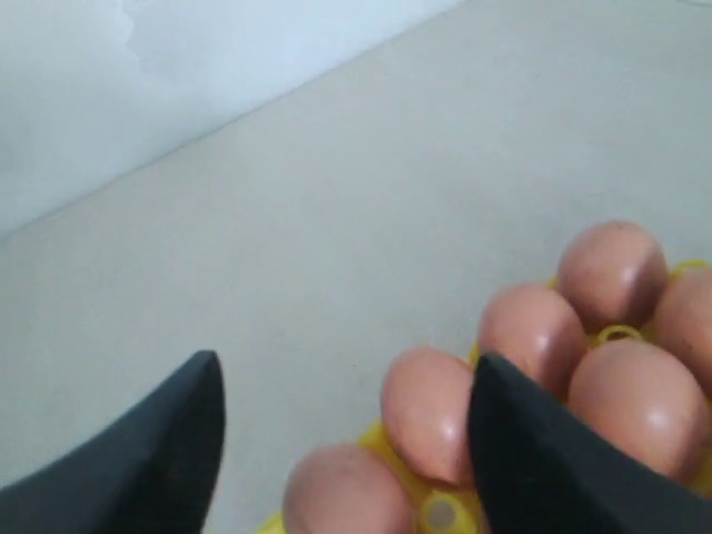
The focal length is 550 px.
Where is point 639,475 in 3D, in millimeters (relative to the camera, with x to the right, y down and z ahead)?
(38, 31, 74)

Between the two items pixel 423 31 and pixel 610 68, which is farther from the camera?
pixel 423 31

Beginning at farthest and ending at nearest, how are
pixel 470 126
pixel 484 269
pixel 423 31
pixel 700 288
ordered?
pixel 423 31 → pixel 470 126 → pixel 484 269 → pixel 700 288

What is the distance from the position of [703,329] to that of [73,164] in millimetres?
603

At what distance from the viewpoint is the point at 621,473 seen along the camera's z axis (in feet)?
0.245

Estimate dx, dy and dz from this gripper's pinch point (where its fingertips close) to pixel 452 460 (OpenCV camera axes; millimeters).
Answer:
(33, 41, 65)

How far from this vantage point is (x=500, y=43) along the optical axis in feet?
1.857

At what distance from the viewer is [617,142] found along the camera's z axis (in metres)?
0.377

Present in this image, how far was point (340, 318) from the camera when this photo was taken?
0.339 m

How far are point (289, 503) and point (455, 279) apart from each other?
0.585ft

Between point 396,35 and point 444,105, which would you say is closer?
point 444,105

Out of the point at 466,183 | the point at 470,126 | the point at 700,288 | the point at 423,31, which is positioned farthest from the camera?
the point at 423,31

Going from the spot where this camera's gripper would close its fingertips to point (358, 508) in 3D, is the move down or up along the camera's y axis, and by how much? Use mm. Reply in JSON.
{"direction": "down", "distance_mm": 51}

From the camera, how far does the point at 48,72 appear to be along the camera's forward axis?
542mm

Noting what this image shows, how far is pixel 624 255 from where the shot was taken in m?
0.213

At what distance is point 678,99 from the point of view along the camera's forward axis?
39.1cm

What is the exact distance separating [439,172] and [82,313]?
0.306 metres

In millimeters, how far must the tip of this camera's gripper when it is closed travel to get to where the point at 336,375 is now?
191

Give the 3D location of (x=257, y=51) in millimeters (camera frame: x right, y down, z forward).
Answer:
(-108, -214, 615)

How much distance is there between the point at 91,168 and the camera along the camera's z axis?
610 mm

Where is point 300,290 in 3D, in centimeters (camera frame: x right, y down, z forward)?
(-3.6, 3.2, 37.3)

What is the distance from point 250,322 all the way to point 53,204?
37.6 centimetres

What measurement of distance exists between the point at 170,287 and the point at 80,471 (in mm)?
373

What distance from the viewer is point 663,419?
162 millimetres

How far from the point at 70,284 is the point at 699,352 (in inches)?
18.62

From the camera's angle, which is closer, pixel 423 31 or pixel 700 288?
pixel 700 288

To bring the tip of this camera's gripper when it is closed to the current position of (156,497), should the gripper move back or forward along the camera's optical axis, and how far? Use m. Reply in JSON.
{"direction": "back", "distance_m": 0.040}
